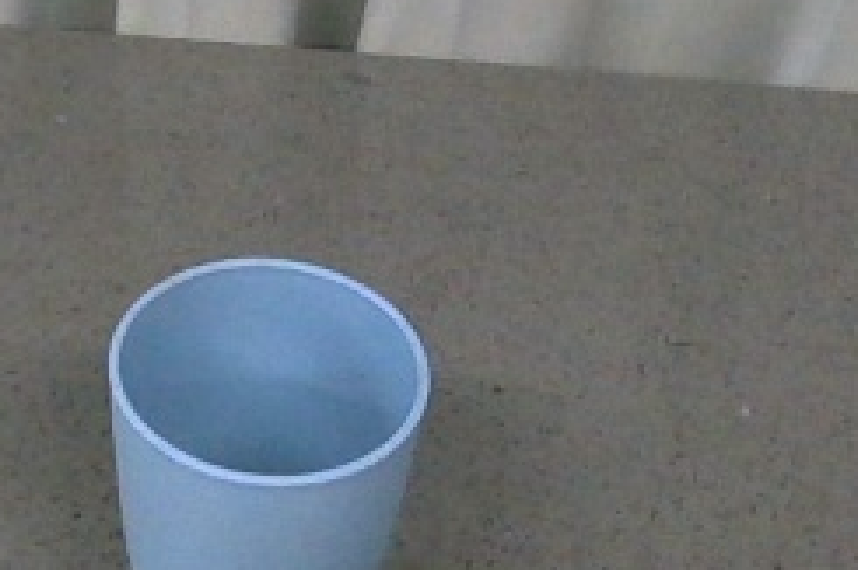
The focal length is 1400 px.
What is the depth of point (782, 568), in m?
0.413
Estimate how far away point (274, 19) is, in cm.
65.8
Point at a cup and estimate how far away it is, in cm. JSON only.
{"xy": [267, 379], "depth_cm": 38.5}
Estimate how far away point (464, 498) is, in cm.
43.5
